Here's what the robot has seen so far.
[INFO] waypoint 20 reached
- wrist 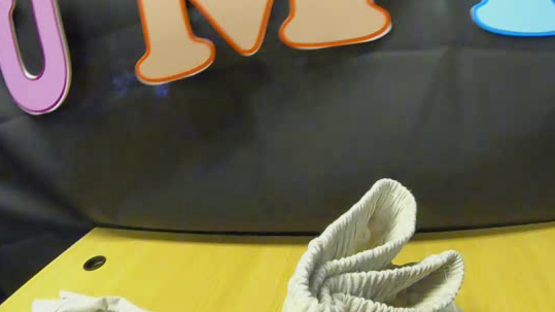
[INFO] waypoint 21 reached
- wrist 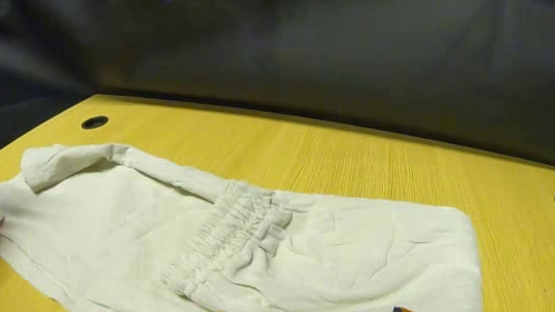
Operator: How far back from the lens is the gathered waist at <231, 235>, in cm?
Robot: 27.7
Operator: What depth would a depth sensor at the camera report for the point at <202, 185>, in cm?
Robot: 37.8
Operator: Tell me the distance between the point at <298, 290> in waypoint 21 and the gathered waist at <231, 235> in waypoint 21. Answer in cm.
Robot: 8.0
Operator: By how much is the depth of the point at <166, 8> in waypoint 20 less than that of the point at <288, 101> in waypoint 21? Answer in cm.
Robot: 21.3
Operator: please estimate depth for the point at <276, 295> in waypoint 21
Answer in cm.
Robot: 22.7
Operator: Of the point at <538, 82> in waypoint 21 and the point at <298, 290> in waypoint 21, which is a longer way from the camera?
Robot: point at <538, 82> in waypoint 21
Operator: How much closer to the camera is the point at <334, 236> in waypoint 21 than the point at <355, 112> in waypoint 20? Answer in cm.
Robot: 9.1
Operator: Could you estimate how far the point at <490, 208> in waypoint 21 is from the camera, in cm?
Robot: 38.4
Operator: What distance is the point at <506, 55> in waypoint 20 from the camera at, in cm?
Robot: 30.8
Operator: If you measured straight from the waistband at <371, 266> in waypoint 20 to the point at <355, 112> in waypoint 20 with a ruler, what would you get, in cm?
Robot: 28.7
